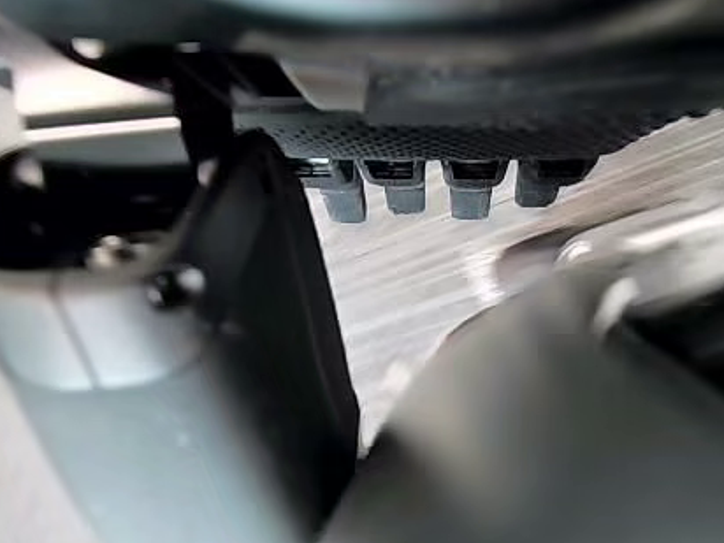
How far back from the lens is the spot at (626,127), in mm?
Maybe 69mm.
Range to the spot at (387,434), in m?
0.078m.
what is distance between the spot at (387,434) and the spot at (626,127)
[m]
approx 0.055m
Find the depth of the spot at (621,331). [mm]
Somewhere near 86mm.
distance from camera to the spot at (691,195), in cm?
Approximately 56.5cm.
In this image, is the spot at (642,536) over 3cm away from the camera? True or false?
true
